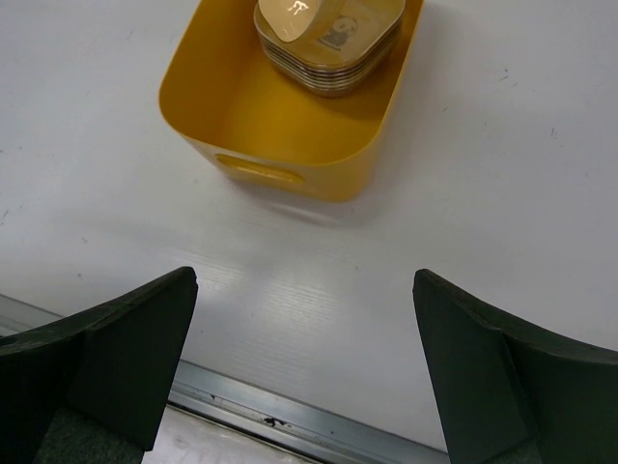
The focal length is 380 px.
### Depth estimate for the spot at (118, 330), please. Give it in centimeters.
I'd estimate 9.3 centimeters.

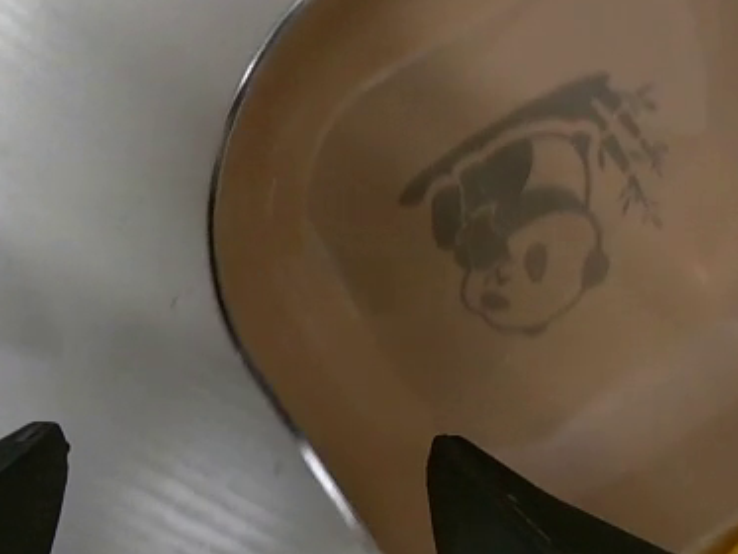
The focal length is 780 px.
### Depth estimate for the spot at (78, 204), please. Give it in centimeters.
I'd estimate 15.0 centimeters.

